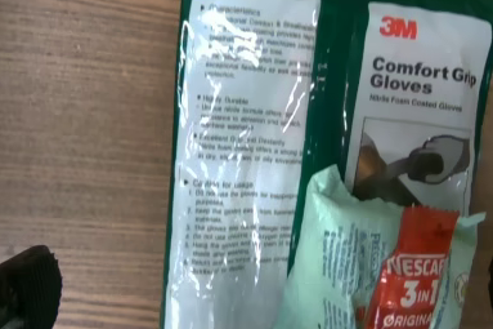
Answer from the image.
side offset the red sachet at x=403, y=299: 4.1 centimetres to the right
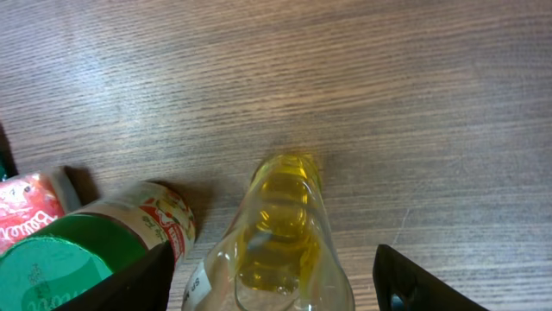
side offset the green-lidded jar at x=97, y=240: 7.8 centimetres to the left
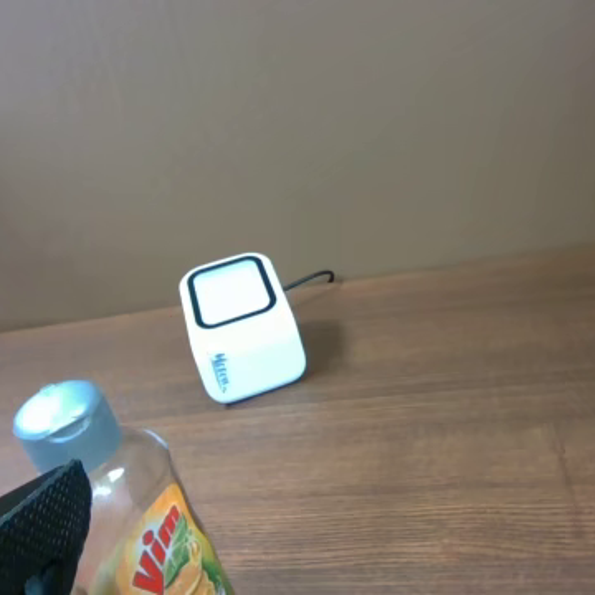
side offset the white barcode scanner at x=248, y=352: 8.5 centimetres to the left
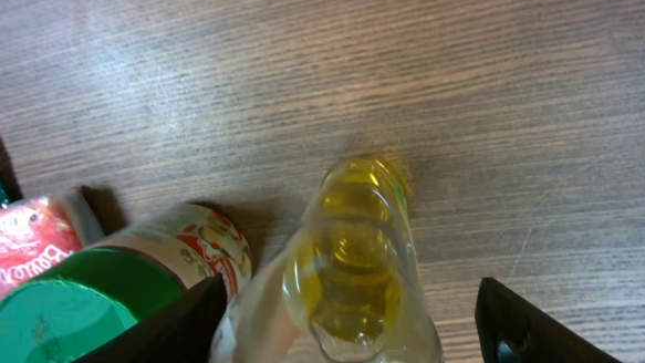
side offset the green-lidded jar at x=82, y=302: 8.7 centimetres to the left
